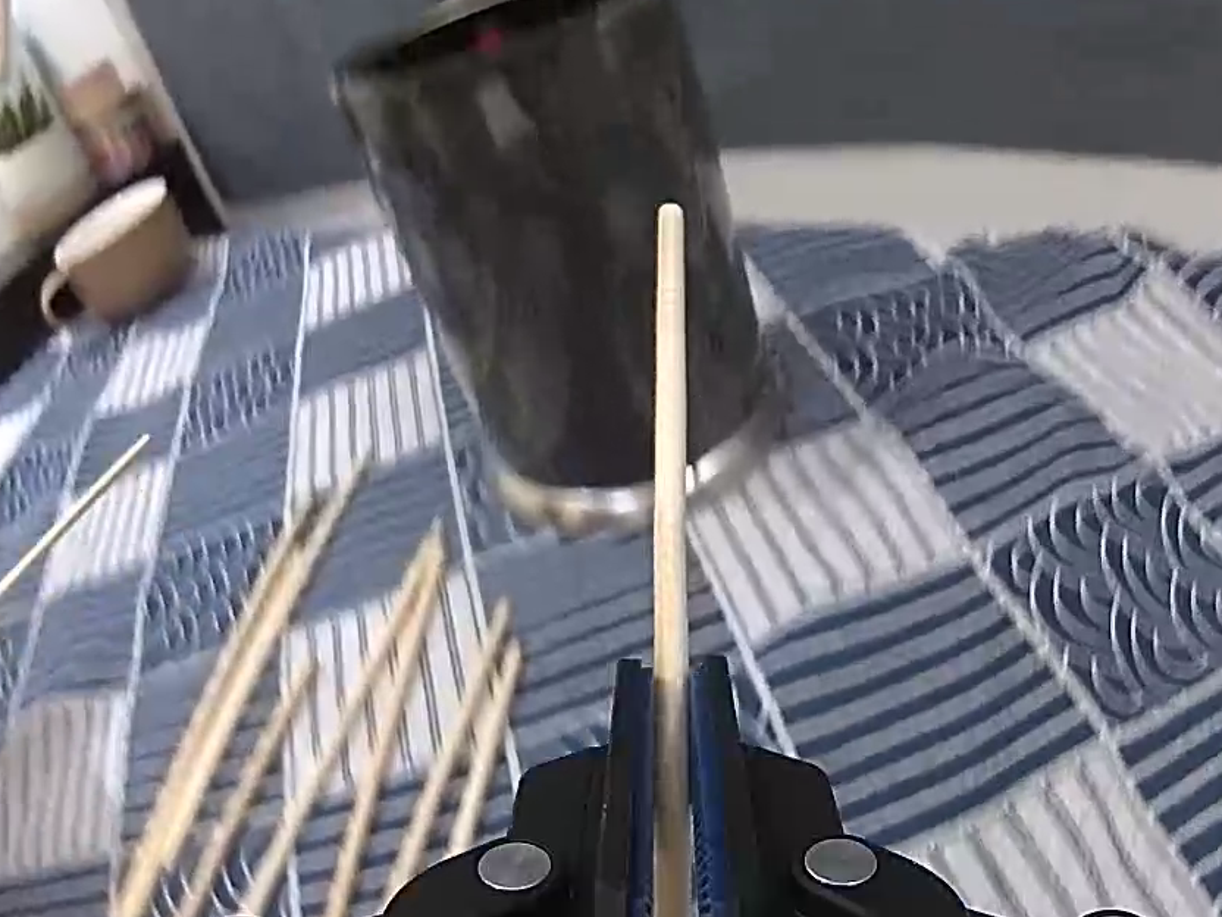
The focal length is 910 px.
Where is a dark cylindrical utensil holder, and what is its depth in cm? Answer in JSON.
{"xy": [535, 121], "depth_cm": 21.9}
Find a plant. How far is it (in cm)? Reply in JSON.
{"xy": [21, 121], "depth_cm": 58.5}
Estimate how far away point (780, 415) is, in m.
0.326
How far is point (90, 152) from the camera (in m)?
0.636
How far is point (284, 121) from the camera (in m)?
0.614
